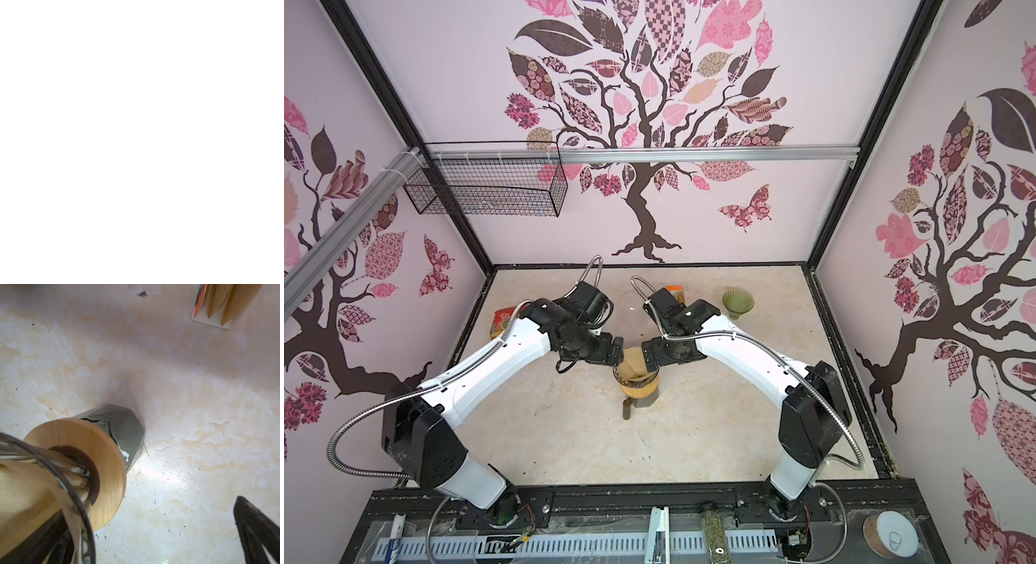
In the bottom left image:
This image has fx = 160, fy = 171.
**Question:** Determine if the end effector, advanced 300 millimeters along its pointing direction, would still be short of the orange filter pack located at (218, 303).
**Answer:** No

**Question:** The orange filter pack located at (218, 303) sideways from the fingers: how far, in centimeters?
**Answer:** Right 7.3 centimeters

